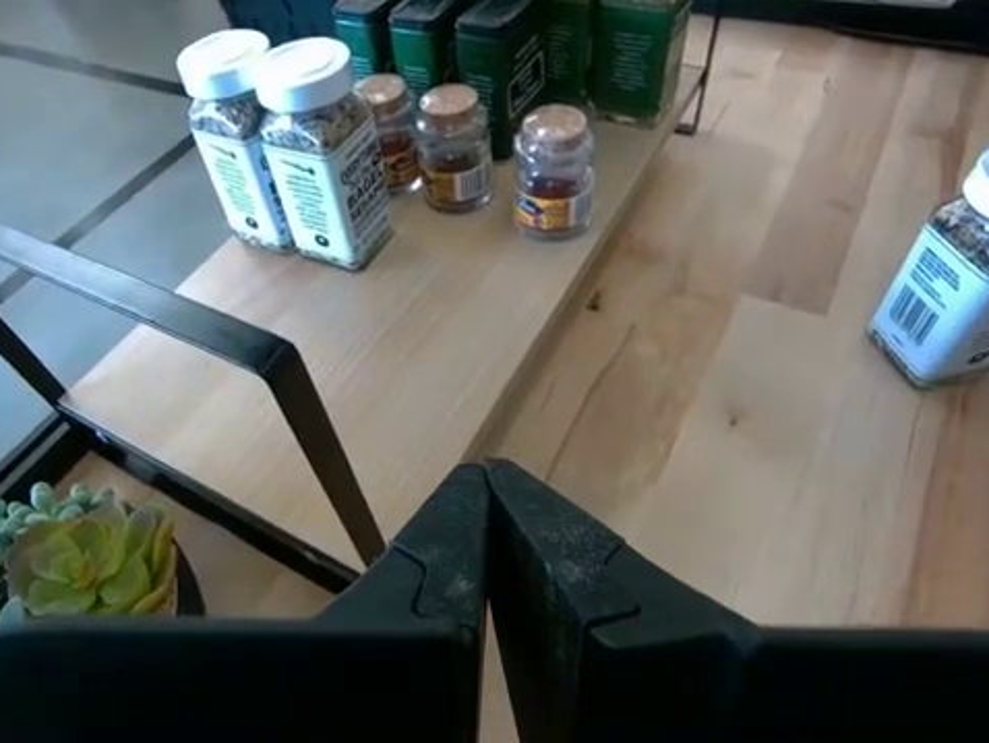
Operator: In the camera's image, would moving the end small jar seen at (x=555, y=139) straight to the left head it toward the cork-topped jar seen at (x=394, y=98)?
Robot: yes
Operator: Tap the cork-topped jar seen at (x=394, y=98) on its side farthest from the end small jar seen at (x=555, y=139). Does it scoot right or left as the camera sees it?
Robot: right
